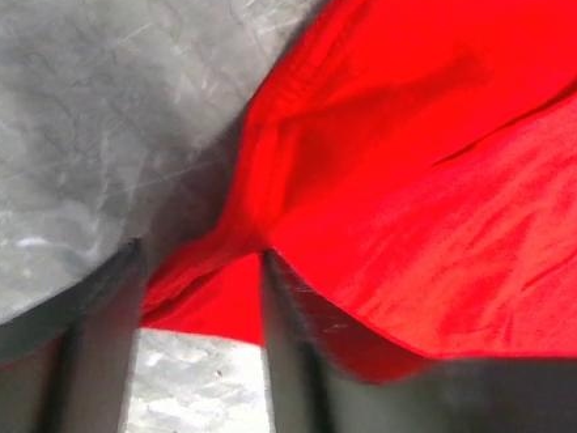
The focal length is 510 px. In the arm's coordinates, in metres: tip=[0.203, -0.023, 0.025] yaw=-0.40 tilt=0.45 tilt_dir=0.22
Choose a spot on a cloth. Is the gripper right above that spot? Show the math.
Cloth: at (438, 166)
Where the gripper would land: (180, 218)
Error right in the picture ≈ 0.085 m
Error up in the picture ≈ 0.010 m
Picture right, in the arm's axes = (cos(yaw), sin(yaw)) = (cos(-0.40), sin(-0.40)) = (0.921, -0.389)
Picture up, in the arm's axes = (-sin(yaw), cos(yaw)) = (0.389, 0.921)
Move = error right · picture right + error up · picture up = 0.085 · (0.921, -0.389) + 0.010 · (0.389, 0.921) = (0.082, -0.024) m
Goal = tip + move = (0.203, -0.023) + (0.082, -0.024) = (0.285, -0.047) m
Length of the move = √(0.082² + (-0.024)²) = 0.085 m
Lined up (within 0.02 m)? 0.085 ≥ 0.02, so no
